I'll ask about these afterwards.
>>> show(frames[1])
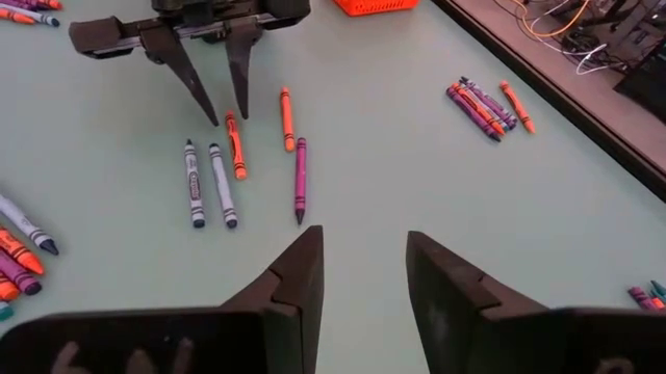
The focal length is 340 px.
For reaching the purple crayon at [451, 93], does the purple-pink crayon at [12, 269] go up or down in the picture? up
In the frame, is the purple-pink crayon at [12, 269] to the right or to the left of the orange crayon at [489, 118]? left
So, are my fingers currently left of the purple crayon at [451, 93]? yes
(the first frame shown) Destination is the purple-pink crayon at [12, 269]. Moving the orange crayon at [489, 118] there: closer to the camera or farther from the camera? closer
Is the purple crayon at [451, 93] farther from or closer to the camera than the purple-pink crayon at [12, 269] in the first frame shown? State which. farther
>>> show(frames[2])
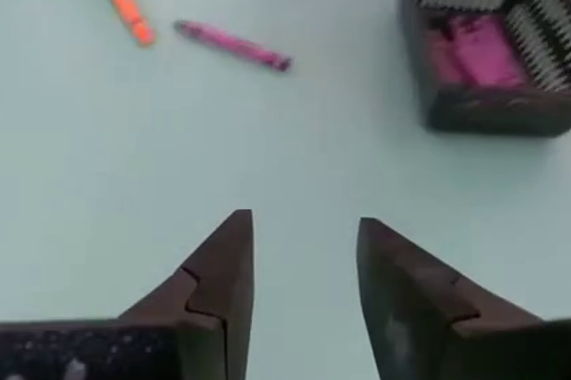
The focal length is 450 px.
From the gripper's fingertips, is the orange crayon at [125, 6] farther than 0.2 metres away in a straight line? yes
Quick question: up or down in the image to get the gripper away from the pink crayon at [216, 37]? down
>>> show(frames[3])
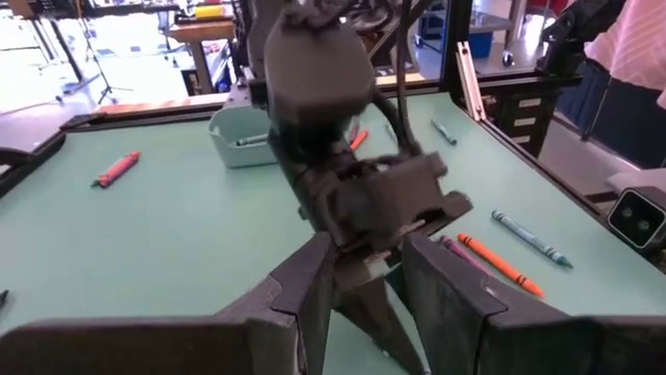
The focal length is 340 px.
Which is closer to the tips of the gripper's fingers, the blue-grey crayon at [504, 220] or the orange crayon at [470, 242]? orange crayon
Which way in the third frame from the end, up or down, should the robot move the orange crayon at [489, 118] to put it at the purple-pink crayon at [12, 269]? down
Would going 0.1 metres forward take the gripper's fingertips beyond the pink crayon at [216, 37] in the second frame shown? no
